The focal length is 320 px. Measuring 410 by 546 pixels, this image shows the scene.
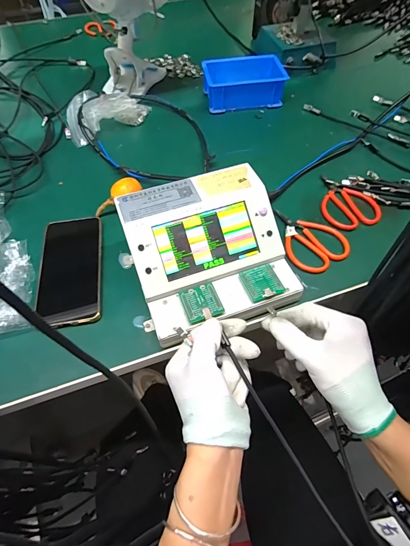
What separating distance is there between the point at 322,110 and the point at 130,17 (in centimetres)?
39.0

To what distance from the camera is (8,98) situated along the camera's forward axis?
0.636m

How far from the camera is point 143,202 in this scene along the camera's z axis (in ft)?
1.193

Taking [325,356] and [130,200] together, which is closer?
[325,356]

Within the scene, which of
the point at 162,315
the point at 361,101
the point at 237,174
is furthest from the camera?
the point at 361,101

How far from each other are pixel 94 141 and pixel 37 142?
0.099 m

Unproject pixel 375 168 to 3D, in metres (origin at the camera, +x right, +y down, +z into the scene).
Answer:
(0.263, -0.162, 0.504)

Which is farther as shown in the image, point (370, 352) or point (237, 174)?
point (237, 174)

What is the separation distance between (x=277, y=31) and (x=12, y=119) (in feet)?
1.839

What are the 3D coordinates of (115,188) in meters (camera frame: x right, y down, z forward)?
(-0.124, -0.117, 0.449)

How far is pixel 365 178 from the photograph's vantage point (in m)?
0.477

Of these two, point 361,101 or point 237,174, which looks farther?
point 361,101

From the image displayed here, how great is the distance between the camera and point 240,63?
0.606 m

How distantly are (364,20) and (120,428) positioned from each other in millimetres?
1083

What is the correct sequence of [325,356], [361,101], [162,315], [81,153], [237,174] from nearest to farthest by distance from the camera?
1. [325,356]
2. [162,315]
3. [237,174]
4. [81,153]
5. [361,101]

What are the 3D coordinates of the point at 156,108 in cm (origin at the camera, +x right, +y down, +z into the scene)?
(-9.1, -30.9, 60.9)

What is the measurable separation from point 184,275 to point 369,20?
0.878 m

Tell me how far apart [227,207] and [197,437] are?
0.777ft

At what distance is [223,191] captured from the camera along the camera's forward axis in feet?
1.228

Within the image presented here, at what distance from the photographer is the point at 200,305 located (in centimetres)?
34.6

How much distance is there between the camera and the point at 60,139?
56.7cm

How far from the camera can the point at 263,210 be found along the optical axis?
14.69 inches

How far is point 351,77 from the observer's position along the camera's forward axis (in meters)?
0.686
